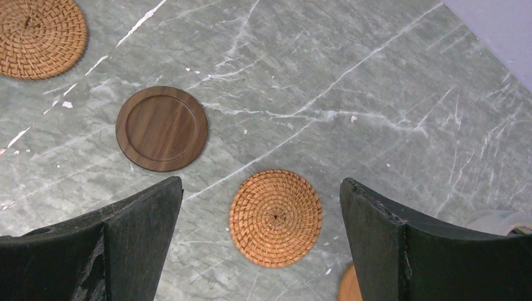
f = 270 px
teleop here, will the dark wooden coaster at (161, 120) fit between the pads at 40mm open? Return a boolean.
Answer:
False
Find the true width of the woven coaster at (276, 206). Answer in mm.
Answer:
That'd be about 106mm.
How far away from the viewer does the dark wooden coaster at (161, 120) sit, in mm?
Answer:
Approximately 281mm.
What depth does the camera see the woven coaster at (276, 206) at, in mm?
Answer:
The depth is 303mm.
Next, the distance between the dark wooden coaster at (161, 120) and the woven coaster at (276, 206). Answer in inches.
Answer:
I get 6.0in.
